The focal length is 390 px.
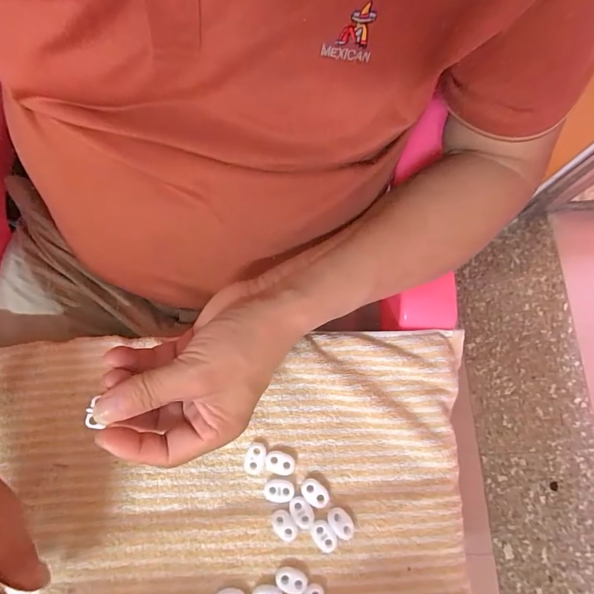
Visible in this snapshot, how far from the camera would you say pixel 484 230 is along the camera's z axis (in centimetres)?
28.9

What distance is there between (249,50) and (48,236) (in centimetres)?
28.8

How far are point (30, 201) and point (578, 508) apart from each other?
3.404 feet

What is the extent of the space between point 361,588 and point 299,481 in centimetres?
8.6

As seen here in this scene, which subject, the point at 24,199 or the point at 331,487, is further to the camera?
the point at 24,199

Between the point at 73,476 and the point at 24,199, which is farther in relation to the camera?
the point at 24,199

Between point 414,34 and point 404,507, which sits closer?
point 414,34

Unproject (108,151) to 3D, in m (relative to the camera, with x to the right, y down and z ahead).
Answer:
(-0.125, -0.097, 0.261)

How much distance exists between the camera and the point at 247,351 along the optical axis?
22.8 centimetres

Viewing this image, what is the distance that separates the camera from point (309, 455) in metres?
0.303

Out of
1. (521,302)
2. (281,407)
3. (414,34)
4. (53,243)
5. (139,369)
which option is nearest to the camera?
(414,34)

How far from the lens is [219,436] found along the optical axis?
0.243 m

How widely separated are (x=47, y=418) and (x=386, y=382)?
0.267 m

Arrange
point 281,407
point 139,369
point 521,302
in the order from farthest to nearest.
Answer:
1. point 521,302
2. point 281,407
3. point 139,369

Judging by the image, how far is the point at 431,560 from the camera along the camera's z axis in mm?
289

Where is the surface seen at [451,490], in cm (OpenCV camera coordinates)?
(11.8, 14.7, 29.9)

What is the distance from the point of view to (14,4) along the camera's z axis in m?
0.204

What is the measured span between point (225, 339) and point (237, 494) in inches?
5.67

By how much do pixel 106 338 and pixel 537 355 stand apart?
0.830 m

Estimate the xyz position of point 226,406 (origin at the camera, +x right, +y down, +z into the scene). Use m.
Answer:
(-0.043, 0.067, 0.238)

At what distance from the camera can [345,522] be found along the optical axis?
286mm

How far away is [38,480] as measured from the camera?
0.288 meters

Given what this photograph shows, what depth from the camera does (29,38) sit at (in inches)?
8.66
